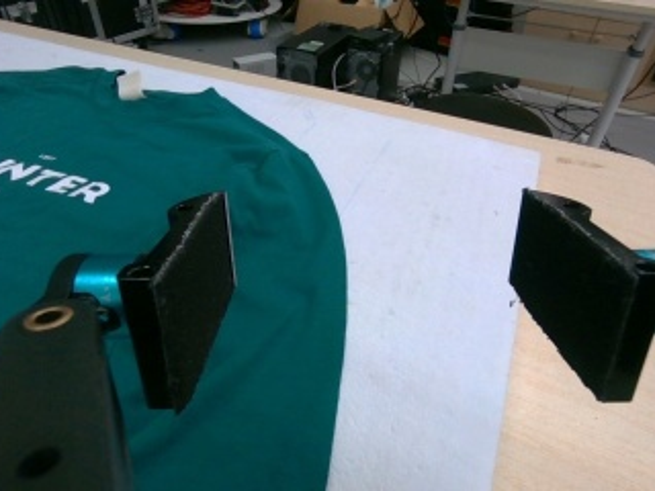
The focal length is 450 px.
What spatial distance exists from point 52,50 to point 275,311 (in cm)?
50.8

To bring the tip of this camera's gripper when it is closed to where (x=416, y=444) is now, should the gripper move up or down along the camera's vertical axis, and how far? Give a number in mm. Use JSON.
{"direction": "down", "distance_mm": 78}

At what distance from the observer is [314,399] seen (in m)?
0.198

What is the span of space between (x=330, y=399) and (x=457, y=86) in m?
2.212

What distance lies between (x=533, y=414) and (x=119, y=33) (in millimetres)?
2591

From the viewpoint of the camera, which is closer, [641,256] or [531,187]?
[641,256]

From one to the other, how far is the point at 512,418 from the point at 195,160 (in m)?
0.277

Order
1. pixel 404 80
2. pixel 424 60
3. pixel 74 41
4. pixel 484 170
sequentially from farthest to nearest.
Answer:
pixel 424 60 → pixel 404 80 → pixel 74 41 → pixel 484 170

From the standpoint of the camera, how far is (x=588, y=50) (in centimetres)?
153.3

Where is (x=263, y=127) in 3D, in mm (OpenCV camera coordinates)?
(-56, -102, 388)

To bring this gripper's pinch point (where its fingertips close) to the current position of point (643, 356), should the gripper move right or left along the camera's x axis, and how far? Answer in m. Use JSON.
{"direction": "right", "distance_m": 0.044}

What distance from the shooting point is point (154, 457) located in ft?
0.570

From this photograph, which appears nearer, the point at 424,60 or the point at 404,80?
the point at 404,80

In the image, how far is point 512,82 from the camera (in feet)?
7.497

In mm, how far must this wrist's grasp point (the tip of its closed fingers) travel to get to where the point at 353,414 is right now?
108

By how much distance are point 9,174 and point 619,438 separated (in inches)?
16.14

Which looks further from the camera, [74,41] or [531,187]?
[74,41]

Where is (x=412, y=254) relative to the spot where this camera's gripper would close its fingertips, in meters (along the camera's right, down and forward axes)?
(0.042, -0.001, 0.166)

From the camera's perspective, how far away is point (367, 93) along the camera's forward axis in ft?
5.773

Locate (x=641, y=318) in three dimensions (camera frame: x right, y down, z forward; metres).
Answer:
(0.053, 0.012, 0.073)

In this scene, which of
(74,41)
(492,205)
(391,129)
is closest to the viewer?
(492,205)

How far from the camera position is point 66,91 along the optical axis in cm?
42.7

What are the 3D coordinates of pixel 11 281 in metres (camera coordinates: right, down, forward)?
(-0.172, 0.020, 0.245)

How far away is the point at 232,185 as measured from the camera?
1.057ft

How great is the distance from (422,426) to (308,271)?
0.107 m

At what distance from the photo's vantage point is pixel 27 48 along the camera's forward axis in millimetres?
540

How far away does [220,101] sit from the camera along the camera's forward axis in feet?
1.366
